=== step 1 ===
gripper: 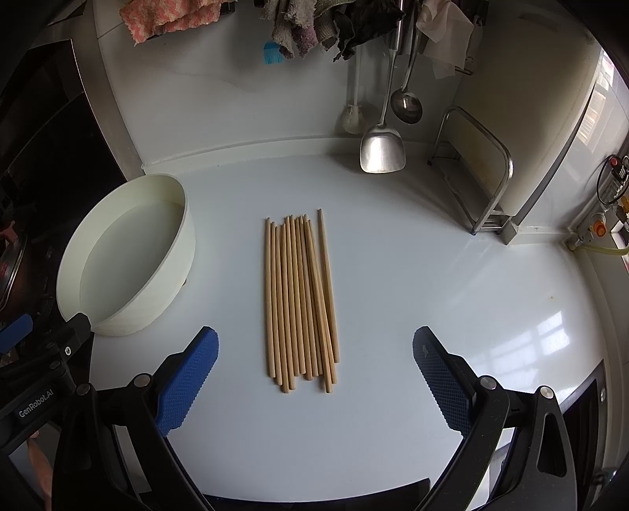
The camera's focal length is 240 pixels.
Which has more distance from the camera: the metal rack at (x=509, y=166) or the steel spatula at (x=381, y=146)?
The steel spatula lies farther out.

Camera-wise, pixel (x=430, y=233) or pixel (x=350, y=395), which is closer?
Looks like pixel (x=350, y=395).

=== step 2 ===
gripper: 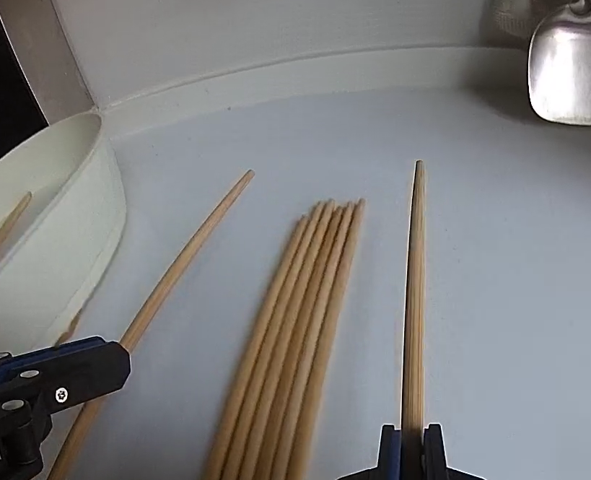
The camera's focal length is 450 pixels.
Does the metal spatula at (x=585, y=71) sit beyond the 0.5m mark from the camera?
No.

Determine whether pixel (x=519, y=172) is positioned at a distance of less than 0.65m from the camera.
Yes.

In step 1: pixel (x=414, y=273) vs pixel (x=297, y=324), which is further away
Pixel (x=414, y=273) is the farther one.

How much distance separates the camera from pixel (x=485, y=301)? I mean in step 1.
About 0.304m from the camera.

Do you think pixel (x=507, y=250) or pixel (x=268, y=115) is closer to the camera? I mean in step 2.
Pixel (x=507, y=250) is closer to the camera.

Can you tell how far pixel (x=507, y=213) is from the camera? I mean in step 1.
About 0.311m.

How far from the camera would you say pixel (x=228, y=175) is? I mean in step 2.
It's roughly 0.358m from the lens.

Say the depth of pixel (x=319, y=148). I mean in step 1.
0.470m or so.

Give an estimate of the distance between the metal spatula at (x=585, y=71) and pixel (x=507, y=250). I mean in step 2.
Best guess: 0.169m.

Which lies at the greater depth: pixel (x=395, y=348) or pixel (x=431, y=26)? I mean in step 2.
That would be pixel (x=431, y=26).

